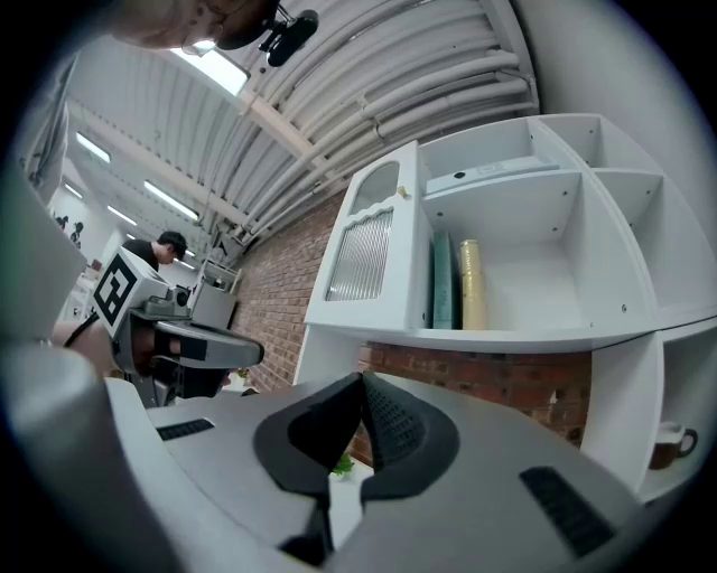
Tell me the distance from the viewpoint to pixel (x=372, y=143). Reply in plain English.
The picture puts pixel (x=372, y=143) at a depth of 117.0 centimetres.
Tell me the distance from the viewpoint to pixel (x=291, y=335). Reply in plain English.
The picture puts pixel (x=291, y=335) at a depth of 119.9 centimetres.
Tell me the distance from the viewpoint to pixel (x=252, y=175). Reply in plain English.
The picture puts pixel (x=252, y=175) at a depth of 210.4 centimetres.
Tell me the distance from the viewpoint to pixel (x=464, y=240). Reply in plain English.
The picture puts pixel (x=464, y=240) at a depth of 46.7 centimetres.
Tell me the distance from the viewpoint to pixel (x=261, y=250). Reply in plain English.
The picture puts pixel (x=261, y=250) at a depth of 279.2 centimetres.
